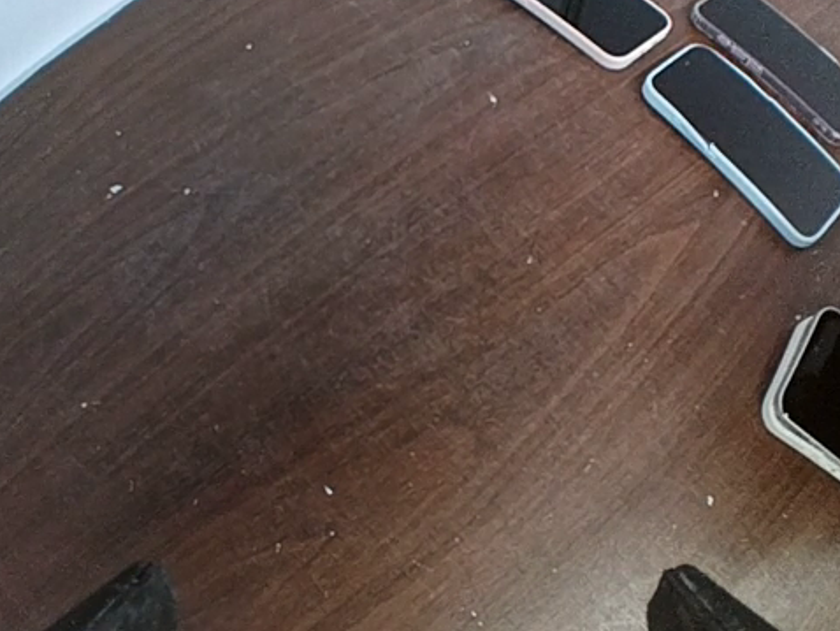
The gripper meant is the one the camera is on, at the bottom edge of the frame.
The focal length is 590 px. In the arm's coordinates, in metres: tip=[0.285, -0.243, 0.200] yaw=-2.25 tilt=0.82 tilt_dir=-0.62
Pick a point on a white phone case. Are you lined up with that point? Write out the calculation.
White phone case: at (612, 62)
Spot straight below the gripper: (437, 561)
Offset right in the picture ≈ 0.121 m
Offset up in the picture ≈ 0.298 m
Picture right, in the arm's axes = (cos(yaw), sin(yaw)) = (cos(-2.25), sin(-2.25)) = (-0.628, -0.778)
Picture up, in the arm's axes = (-sin(yaw), cos(yaw)) = (0.778, -0.628)
Move = offset right * picture right + offset up * picture up = 0.121 * (-0.628, -0.778) + 0.298 * (0.778, -0.628) = (0.156, -0.281) m
Target = tip + move = (0.285, -0.243) + (0.156, -0.281) = (0.441, -0.524) m
Distance to move = sqrt(0.156^2 + (-0.281)^2) = 0.321 m
Lined up (within 0.02 m)? 0.321 >= 0.02, so no
